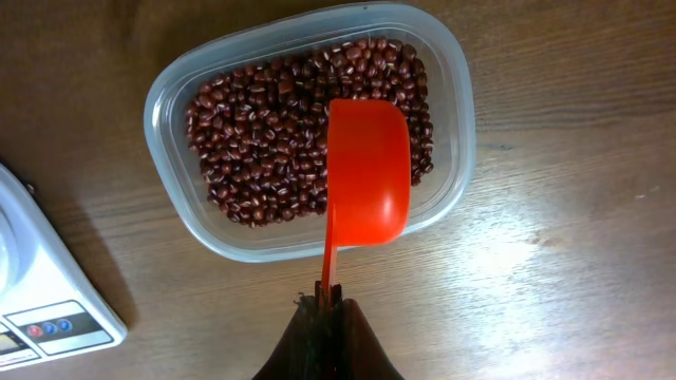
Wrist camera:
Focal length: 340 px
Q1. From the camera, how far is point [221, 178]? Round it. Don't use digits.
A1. Eight inches

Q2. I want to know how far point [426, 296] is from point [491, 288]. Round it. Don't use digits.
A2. Two inches

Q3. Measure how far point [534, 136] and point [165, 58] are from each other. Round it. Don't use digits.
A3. Ten inches

